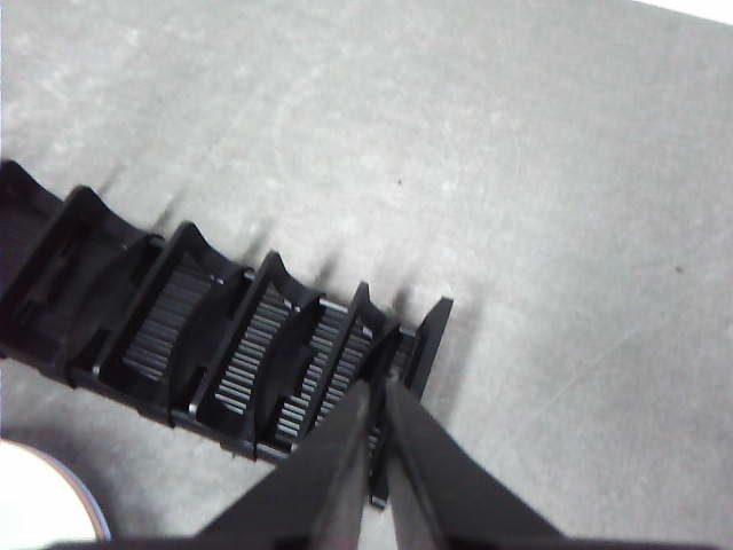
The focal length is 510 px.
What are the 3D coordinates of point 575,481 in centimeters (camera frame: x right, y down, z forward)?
(12.7, 13.2, 33.0)

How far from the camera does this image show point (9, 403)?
34.4 centimetres

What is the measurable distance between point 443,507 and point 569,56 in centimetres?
50.8

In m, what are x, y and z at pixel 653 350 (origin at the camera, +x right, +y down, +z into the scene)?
(0.196, 0.054, 0.367)

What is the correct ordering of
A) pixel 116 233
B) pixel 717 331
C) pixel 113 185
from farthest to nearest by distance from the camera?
pixel 113 185, pixel 717 331, pixel 116 233

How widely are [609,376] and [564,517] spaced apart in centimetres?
9.9

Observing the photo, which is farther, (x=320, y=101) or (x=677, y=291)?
(x=320, y=101)

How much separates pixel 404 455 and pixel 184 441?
29.0cm

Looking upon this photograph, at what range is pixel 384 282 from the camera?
0.387 meters

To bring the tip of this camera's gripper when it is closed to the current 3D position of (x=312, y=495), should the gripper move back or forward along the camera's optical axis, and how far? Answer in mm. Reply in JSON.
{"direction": "back", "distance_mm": 48}

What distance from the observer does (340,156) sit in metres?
0.435

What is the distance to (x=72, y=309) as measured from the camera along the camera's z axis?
330 millimetres

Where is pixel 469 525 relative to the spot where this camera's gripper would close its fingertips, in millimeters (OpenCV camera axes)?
(11, 3, -56)

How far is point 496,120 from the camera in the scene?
453 millimetres

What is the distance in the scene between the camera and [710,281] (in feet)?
1.282

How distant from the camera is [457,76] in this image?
475 mm

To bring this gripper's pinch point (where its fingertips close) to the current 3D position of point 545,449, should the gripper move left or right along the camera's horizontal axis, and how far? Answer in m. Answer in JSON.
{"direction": "right", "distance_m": 0.110}

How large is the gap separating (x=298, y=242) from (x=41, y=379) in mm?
198

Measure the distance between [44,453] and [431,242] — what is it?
0.948ft

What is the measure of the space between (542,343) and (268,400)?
0.193m

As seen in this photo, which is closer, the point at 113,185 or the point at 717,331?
the point at 717,331

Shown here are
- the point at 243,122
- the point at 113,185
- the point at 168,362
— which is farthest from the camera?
the point at 243,122

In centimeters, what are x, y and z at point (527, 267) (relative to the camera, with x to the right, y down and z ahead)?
(11.6, -0.4, 39.4)

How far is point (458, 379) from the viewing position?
35.7cm

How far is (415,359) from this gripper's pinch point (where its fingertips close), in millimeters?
179

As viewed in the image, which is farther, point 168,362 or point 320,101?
point 320,101

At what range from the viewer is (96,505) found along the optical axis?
1.004 feet
